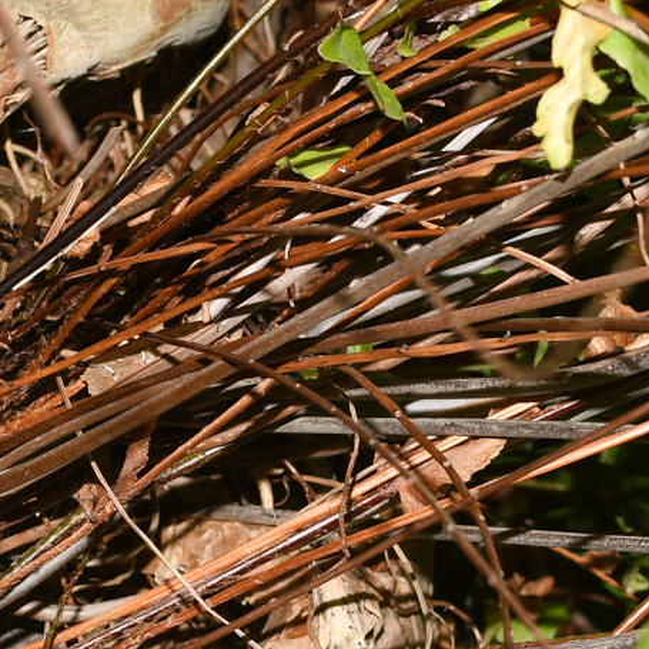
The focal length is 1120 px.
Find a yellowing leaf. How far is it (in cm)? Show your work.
Location: (569, 86)
Endpoints: (552, 167), (584, 17)
Apparent size = √((584 − 552)² + (167 − 17)²) = 153 px
Actual size ≈ 3.4 cm
Depth = focal length × actual size ÷ apparent size = 1120 × 3.4 ÷ 153 = 24.9 cm
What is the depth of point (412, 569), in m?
0.36
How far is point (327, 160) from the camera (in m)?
0.31
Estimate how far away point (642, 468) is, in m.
0.41
